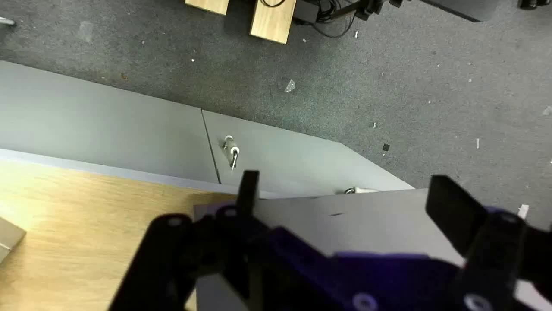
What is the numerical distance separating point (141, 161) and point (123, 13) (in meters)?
1.005

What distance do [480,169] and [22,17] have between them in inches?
104.06

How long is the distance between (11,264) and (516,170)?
9.094 ft

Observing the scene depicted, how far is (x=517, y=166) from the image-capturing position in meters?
2.264

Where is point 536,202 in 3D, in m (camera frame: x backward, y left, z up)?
(-2.439, -1.989, -0.353)

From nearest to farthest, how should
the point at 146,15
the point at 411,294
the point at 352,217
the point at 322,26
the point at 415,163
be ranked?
1. the point at 411,294
2. the point at 352,217
3. the point at 146,15
4. the point at 322,26
5. the point at 415,163

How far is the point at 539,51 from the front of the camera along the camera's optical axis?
6.580 ft

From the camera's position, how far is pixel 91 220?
17.62 inches

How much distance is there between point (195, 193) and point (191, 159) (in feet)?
0.862

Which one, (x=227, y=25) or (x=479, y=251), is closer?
(x=479, y=251)

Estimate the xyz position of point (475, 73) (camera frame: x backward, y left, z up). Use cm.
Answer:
(-192.5, -120.3, 50.6)

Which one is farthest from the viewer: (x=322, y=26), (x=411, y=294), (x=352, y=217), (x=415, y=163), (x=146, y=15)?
(x=415, y=163)

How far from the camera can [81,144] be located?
0.624 metres

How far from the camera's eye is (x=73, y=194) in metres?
0.431

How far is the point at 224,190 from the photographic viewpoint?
1.623 feet

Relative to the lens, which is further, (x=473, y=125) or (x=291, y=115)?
(x=473, y=125)

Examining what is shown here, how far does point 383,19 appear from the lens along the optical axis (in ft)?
5.465

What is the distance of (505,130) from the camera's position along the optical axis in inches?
83.78

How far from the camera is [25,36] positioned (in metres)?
1.260

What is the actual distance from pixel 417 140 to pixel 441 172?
1.072 feet

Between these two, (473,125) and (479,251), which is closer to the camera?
(479,251)

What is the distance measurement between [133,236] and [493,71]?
7.346 feet

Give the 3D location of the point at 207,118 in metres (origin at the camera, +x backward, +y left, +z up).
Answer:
(-1.288, 0.287, 0.158)
